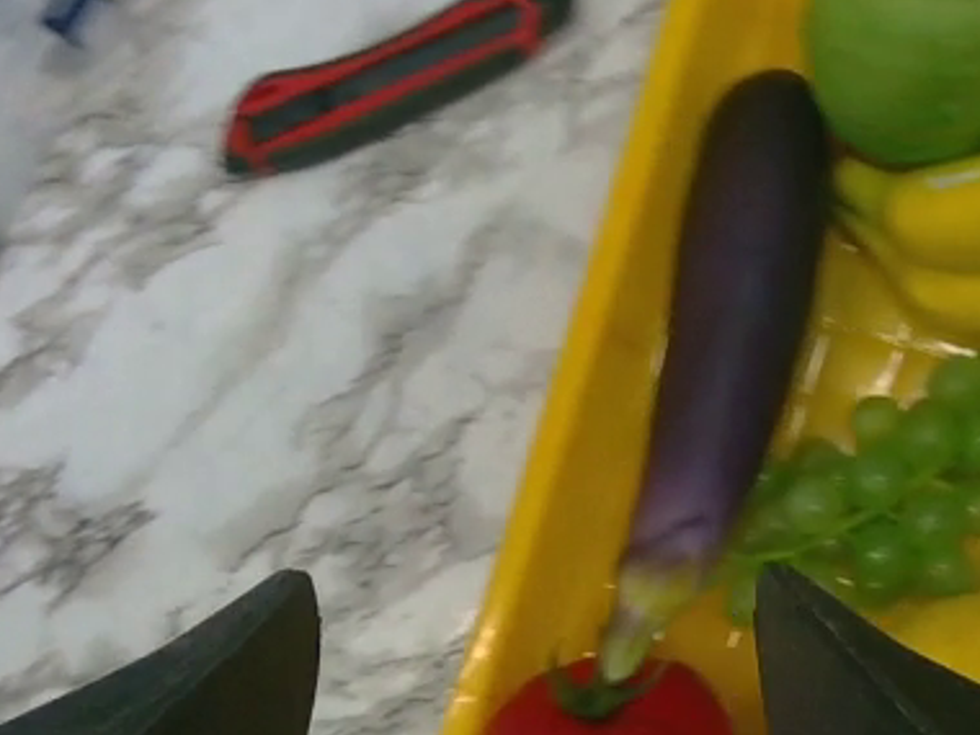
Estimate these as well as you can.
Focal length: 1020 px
(1) Robot, how far are your fingertips from the purple eggplant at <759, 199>? Round it. Spell it out.
Solution: twenty-one centimetres
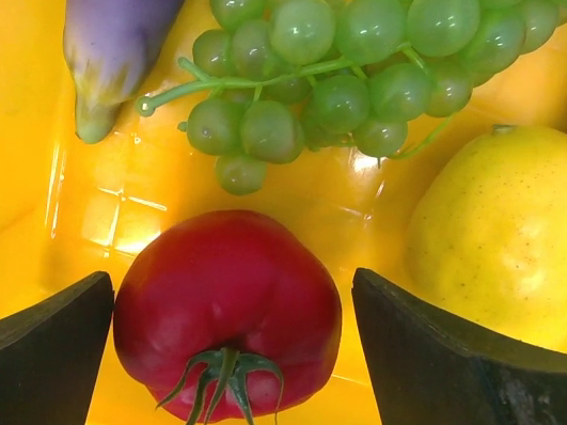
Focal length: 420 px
(2) Robot, how far are your fingertips from the red tomato at <225, 289>? Round it. Spell it out.
Solution: three centimetres
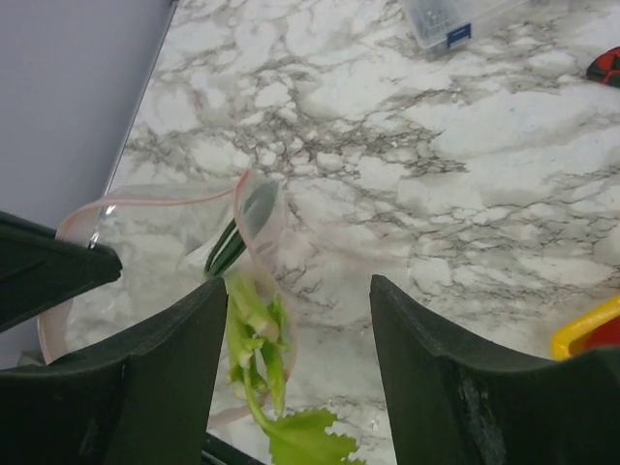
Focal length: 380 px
(3) Robot, how far are your fingertips from the yellow tray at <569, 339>? Round it. Spell it out.
Solution: twenty-six centimetres
